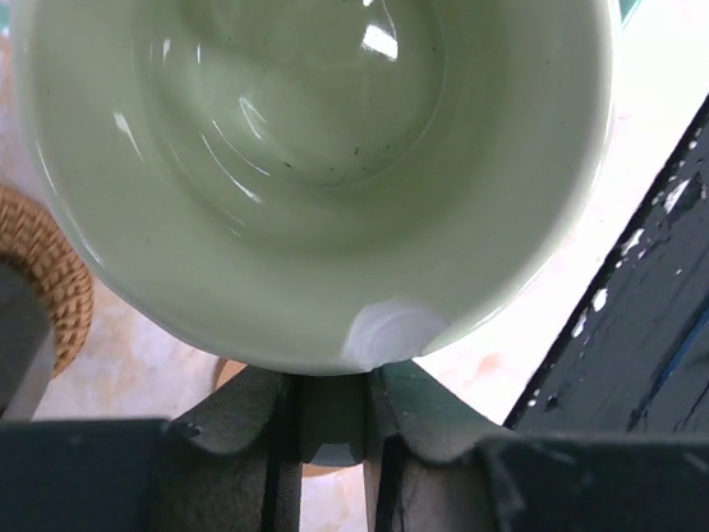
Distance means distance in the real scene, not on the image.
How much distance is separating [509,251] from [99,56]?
80mm

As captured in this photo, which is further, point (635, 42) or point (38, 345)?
point (635, 42)

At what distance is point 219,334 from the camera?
0.096 metres

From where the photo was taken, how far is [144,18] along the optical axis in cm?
10.5

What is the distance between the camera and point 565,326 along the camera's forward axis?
0.283 meters

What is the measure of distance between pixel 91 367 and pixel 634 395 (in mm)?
275

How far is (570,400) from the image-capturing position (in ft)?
0.974

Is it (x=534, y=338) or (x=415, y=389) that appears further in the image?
(x=534, y=338)

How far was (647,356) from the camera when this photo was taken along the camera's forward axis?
29.4 centimetres

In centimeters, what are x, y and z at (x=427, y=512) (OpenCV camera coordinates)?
(0.7, 2.3, 5.3)

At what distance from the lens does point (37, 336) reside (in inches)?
7.48

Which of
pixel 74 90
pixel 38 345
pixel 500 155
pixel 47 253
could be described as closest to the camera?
pixel 74 90

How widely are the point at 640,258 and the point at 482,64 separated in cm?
19.6

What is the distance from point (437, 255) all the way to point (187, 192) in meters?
0.054

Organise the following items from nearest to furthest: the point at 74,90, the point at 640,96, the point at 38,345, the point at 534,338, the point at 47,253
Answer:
the point at 74,90, the point at 38,345, the point at 47,253, the point at 640,96, the point at 534,338

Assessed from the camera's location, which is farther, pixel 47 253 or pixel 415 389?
pixel 47 253

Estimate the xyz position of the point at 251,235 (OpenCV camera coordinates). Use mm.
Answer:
(-23, -7, 120)

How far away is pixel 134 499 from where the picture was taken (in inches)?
1.19

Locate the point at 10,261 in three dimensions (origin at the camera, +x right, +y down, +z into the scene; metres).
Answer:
(-0.141, -0.002, 0.220)

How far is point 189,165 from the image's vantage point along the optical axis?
0.120 metres

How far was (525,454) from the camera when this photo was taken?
1.33 inches

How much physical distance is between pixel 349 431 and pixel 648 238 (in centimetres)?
21.9

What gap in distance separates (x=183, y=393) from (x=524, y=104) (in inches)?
8.34
